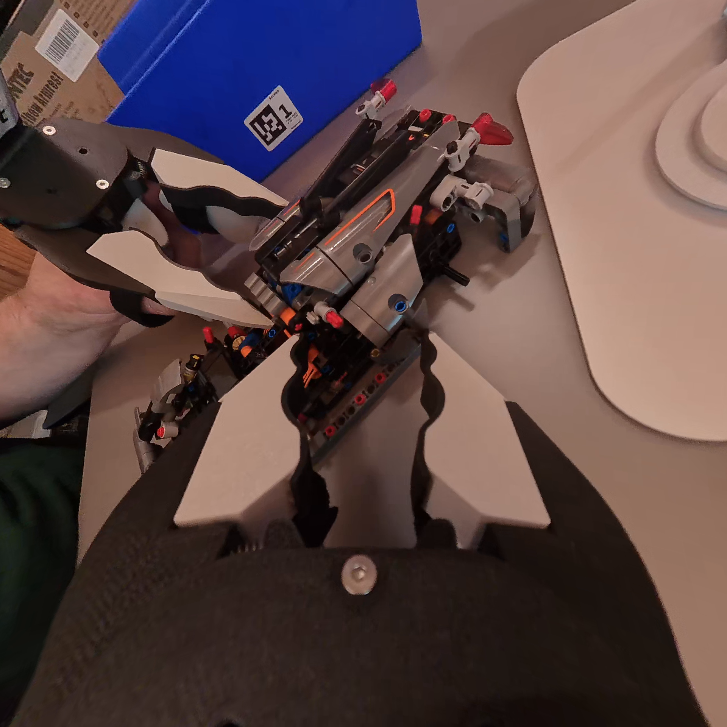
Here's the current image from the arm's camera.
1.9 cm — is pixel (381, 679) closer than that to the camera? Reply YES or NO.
NO
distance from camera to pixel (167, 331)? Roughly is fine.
29 cm
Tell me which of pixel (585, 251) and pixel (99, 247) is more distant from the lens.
pixel (99, 247)
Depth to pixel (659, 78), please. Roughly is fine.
15 cm
